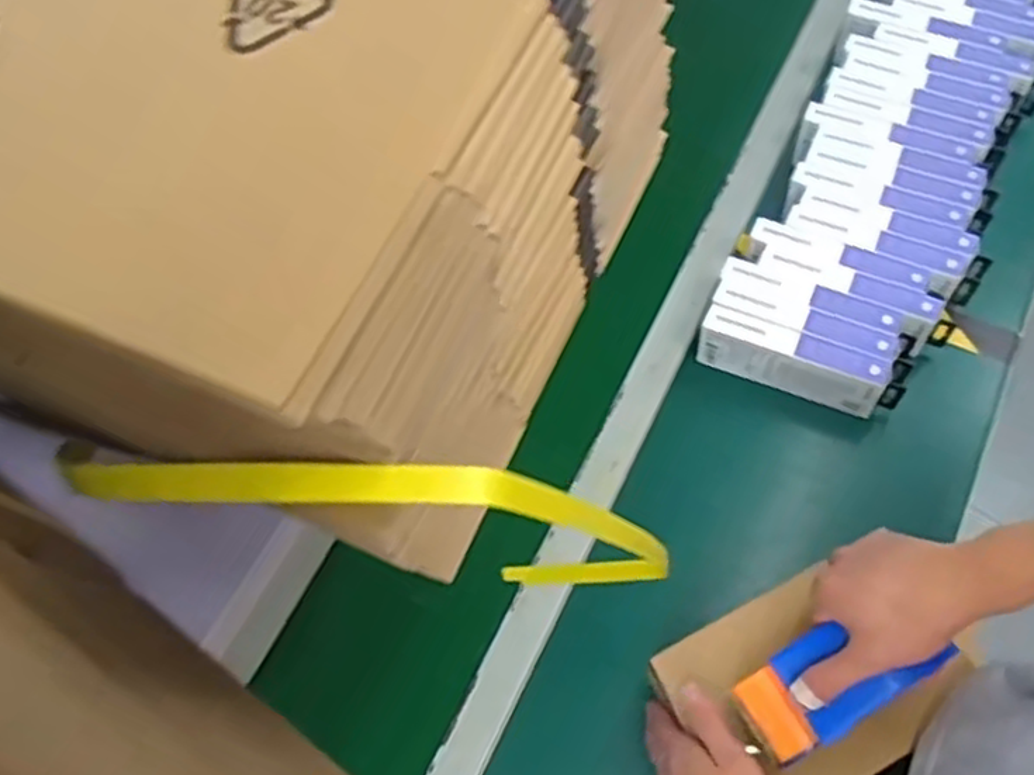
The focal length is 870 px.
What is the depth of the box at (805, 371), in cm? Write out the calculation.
Edges: (698, 332), (882, 395)
Actual size: about 18.3 cm
Apparent size = sqrt((882 - 698)^2 + (395 - 332)^2) = 194 px
Distance from the camera = focal length * actual size / apparent size = 870 * 18.3 / 194 = 82.1 cm
